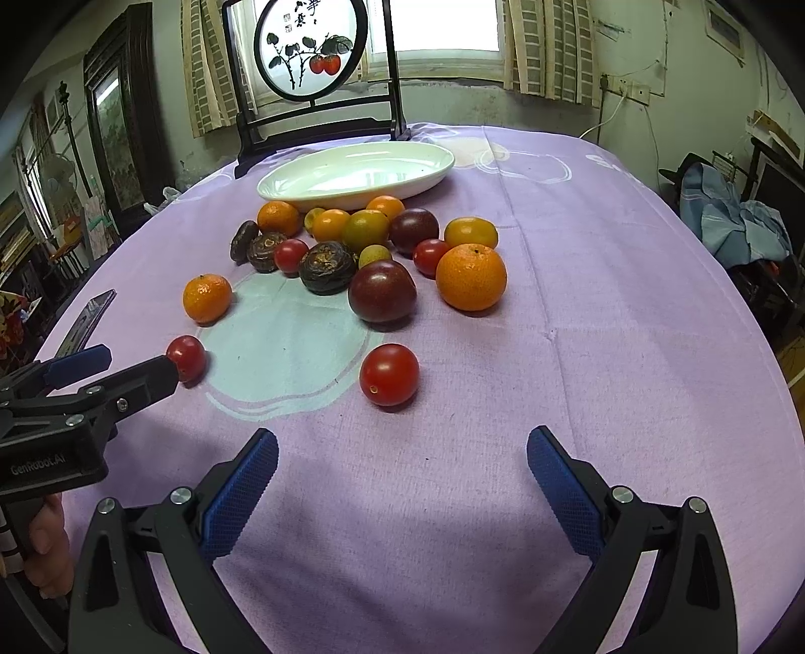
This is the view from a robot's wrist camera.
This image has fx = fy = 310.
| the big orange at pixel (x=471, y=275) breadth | 4cm. |
